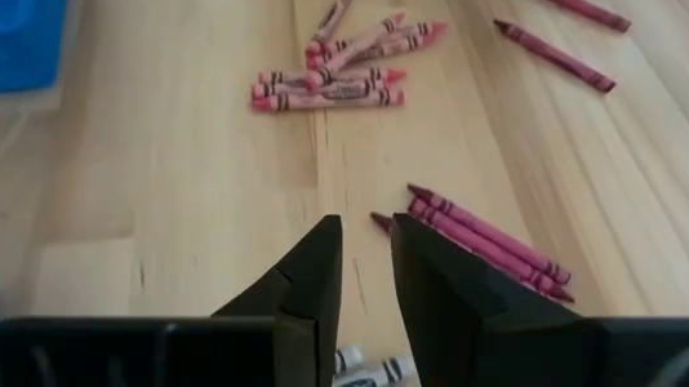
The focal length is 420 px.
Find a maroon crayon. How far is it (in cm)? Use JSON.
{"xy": [519, 36], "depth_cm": 29.7}
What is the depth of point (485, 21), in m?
0.306
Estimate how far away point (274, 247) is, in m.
0.206
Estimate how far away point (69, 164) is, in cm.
21.5
